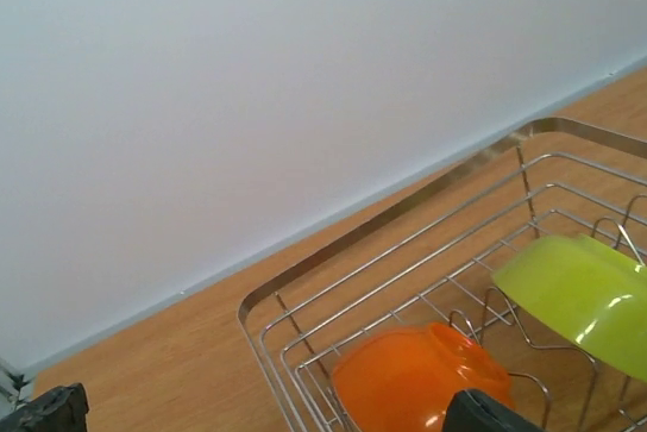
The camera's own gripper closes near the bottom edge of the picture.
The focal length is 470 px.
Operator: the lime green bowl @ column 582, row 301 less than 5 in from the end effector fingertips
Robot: No.
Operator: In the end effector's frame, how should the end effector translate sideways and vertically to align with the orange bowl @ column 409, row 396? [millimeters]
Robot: The gripper should go 77 mm right and 108 mm down.
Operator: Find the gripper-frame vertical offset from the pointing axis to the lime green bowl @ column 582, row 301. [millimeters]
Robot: Go 67 mm down.
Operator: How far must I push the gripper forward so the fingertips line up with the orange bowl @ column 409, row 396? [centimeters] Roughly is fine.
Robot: Roughly 12 cm.
